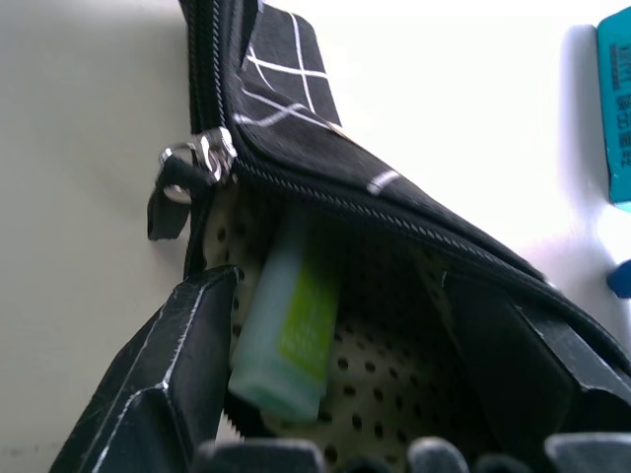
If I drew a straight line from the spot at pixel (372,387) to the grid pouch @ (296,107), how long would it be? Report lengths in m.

0.080 m.

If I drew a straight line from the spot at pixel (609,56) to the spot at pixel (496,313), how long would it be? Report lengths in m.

0.369 m.

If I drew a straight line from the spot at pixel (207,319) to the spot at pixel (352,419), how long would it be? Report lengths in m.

0.049 m.

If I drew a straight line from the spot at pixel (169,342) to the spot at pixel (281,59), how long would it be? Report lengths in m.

0.121 m.

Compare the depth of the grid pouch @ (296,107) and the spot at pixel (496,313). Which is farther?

The grid pouch @ (296,107).

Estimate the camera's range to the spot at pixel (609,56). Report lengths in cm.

32.6 cm.

